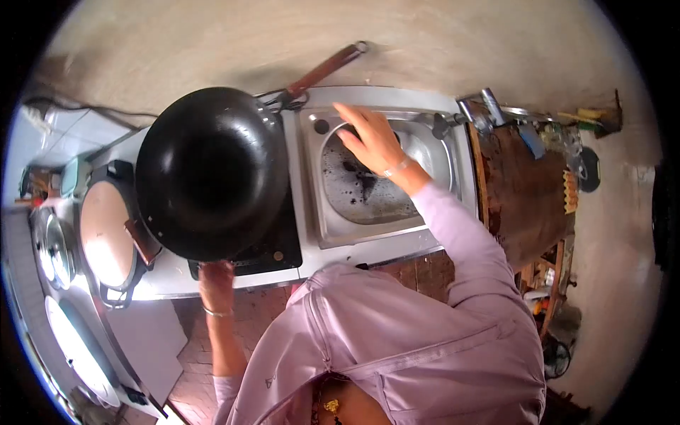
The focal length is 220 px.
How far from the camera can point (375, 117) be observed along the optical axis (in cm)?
30.9

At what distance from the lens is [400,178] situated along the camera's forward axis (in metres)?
0.302

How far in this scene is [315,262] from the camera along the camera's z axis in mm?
529

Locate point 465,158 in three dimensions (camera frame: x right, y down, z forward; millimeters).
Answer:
(426, -189, 615)

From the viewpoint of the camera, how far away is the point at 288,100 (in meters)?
0.339

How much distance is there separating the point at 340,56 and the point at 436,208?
315 millimetres

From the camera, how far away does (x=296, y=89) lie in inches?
13.13

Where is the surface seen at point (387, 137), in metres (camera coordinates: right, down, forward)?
(0.073, -0.114, 0.299)

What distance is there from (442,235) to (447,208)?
0.049 meters

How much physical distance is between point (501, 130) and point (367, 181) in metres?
0.636

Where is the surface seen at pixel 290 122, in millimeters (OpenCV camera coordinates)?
(-113, -225, 482)

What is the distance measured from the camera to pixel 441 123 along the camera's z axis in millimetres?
495

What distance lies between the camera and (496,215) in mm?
673

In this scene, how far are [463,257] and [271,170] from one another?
1.270 feet

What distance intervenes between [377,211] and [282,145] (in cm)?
35.6

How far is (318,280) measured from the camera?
0.533m

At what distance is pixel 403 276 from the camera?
133.6cm
